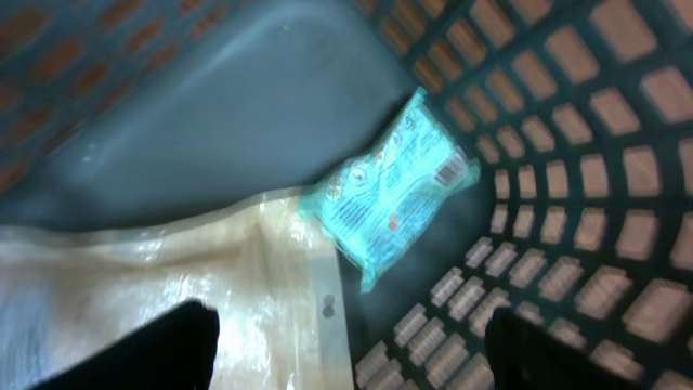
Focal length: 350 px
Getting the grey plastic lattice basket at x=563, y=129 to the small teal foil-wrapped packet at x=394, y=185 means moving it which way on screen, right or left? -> Left.
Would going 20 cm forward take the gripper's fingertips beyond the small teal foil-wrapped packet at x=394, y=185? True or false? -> True.
